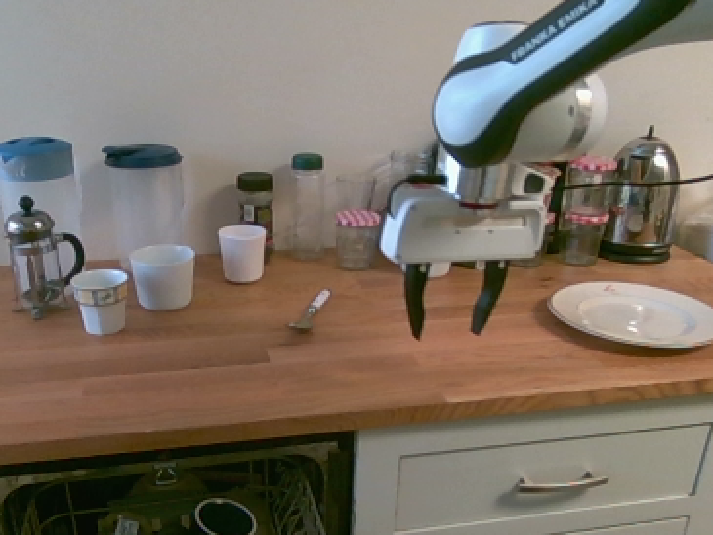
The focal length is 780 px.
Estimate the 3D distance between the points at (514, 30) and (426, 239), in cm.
22.7
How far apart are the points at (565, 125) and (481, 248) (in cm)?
19.7
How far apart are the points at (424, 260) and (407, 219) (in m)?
0.06
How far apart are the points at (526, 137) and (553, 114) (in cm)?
3.6
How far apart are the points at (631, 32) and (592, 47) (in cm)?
3.0
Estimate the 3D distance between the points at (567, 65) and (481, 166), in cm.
12.2
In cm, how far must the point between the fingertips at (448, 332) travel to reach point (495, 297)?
6.9
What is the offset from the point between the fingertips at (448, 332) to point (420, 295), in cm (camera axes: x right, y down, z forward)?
-4.2, -4.2, -4.9
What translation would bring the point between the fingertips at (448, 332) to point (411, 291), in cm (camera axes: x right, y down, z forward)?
-5.1, -4.7, -3.8
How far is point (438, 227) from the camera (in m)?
0.87
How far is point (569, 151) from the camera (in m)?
0.76
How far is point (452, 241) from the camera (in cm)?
88.2
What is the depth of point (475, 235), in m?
0.89
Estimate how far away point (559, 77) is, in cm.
63.9
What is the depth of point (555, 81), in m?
0.64
